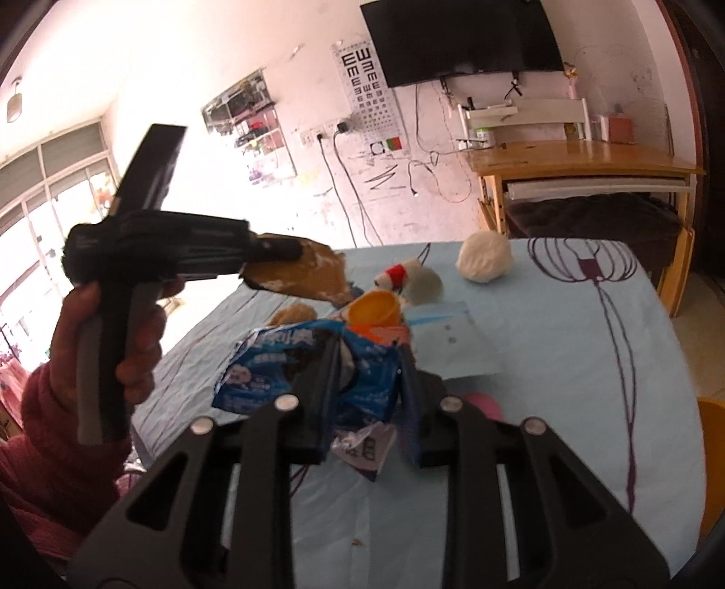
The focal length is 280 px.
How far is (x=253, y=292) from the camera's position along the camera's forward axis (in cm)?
41.3

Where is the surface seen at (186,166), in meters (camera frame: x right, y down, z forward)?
(-1.471, -0.972, 1.769)

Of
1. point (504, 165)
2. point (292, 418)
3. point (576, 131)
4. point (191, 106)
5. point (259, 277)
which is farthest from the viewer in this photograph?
point (191, 106)

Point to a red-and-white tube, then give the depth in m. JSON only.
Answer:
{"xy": [397, 274], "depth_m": 0.300}

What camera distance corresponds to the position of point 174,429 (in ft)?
0.642

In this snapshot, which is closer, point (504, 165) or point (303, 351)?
point (303, 351)

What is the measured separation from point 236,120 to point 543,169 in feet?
5.934

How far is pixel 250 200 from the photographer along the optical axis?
182.4 centimetres

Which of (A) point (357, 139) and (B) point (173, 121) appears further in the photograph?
(B) point (173, 121)

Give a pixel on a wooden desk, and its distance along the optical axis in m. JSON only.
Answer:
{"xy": [585, 156], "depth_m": 0.714}

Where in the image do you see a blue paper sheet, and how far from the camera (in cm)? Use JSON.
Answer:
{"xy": [447, 338], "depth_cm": 17.3}

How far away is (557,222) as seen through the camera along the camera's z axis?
2.860ft

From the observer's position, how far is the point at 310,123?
1.417 m

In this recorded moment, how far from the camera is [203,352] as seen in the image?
300 mm

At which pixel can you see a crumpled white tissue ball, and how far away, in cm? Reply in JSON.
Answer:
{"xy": [485, 256], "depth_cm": 25.6}

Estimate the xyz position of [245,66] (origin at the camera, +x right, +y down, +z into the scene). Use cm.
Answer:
(-78.7, -141.5, 125.4)

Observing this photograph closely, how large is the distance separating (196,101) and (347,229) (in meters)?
1.554

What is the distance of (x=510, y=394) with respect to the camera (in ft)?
0.509

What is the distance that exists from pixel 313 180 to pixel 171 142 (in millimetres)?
1585

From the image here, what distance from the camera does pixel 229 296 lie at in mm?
437

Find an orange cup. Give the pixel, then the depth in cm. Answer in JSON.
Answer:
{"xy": [374, 308], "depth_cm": 21.7}

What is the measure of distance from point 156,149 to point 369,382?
0.638 feet

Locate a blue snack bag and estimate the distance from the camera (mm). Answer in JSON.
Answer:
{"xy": [272, 376], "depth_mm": 119}
